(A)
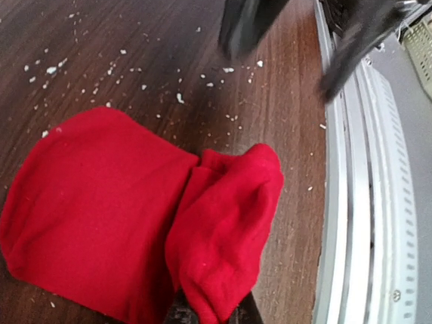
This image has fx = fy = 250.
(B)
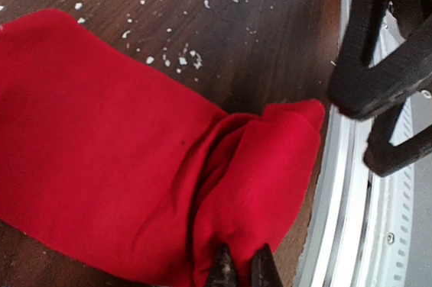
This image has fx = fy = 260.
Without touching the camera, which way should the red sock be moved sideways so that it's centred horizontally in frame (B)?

right

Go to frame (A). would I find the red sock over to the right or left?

left

